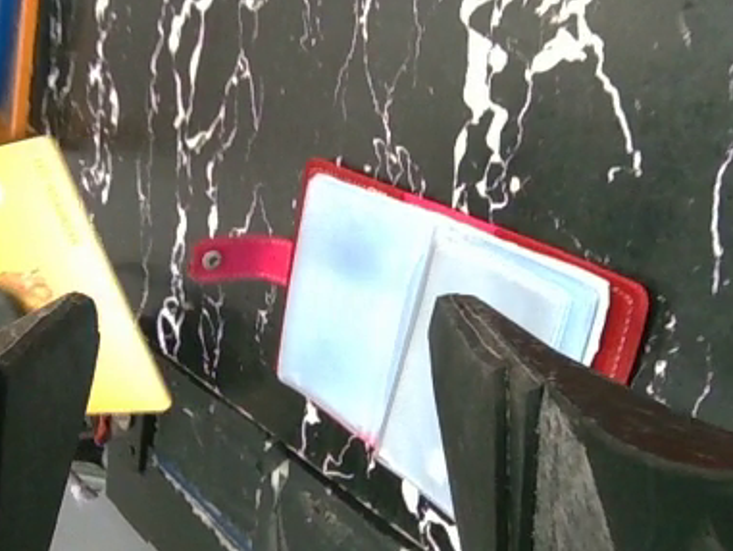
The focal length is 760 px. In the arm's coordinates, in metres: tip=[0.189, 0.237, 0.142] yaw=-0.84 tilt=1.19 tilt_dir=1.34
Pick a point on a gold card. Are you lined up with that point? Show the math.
Gold card: pixel (4, 214)
Where the gripper would land, going straight down: (597, 278)
Error right in the image ≈ -0.085 m
Error up in the image ≈ 0.017 m
Image right, in the arm's axes = (cos(yaw), sin(yaw)) = (cos(-0.84), sin(-0.84)) = (0.667, -0.745)
Image up, in the arm's axes = (-sin(yaw), cos(yaw)) = (0.745, 0.667)
Move = error right × image right + error up × image up = -0.085 × (0.667, -0.745) + 0.017 × (0.745, 0.667) = (-0.044, 0.075) m
Target = tip + move = (0.189, 0.237) + (-0.044, 0.075) = (0.145, 0.312) m
Distance to move = √((-0.044)² + 0.075²) = 0.087 m
Lined up (within 0.02 m)? 0.087 ≥ 0.02, so no
